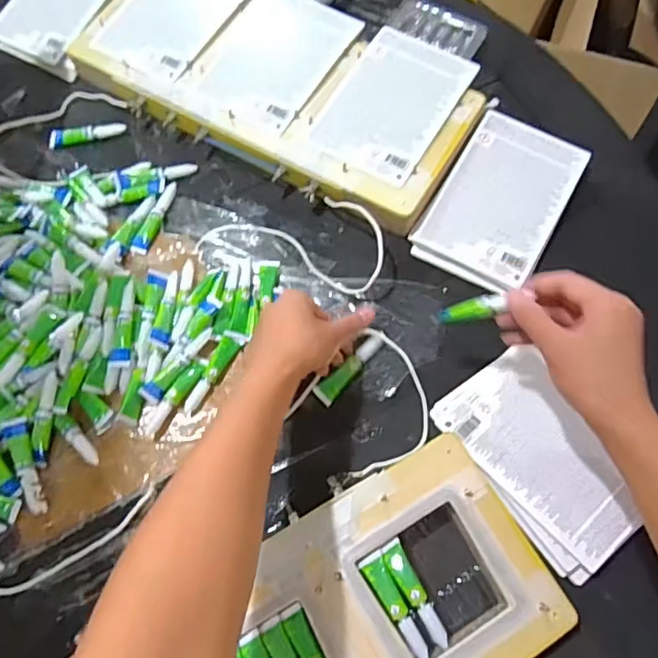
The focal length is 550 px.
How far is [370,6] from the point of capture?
0.674 meters

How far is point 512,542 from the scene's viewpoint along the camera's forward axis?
41.2 cm

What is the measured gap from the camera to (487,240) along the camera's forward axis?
1.735 feet

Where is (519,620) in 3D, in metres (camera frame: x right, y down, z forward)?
(0.141, 0.215, 0.392)

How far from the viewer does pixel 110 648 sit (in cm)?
23.9

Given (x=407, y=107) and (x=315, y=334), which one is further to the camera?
(x=407, y=107)

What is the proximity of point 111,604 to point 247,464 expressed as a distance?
9.7 centimetres

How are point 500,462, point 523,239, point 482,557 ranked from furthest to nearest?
point 523,239
point 500,462
point 482,557

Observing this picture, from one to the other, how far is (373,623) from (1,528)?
31.9cm

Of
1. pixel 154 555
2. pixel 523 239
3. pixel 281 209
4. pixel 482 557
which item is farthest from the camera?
pixel 281 209

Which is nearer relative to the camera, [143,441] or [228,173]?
[143,441]

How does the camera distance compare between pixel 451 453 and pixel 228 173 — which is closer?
pixel 451 453

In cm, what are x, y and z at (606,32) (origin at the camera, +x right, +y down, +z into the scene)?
(69.1, -73.1, 136.1)

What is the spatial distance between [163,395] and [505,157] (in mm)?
403

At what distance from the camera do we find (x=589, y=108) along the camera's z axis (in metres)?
0.599

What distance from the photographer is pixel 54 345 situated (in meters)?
0.502

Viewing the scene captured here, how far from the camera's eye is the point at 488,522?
419mm

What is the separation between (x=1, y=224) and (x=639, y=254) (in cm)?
64.6

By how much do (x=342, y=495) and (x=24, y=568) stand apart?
10.66 inches

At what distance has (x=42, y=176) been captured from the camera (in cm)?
60.9

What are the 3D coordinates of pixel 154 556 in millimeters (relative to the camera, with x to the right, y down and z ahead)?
(-83, 110, 268)

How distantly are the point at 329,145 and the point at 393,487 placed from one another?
0.334 meters

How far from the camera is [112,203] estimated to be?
1.909ft
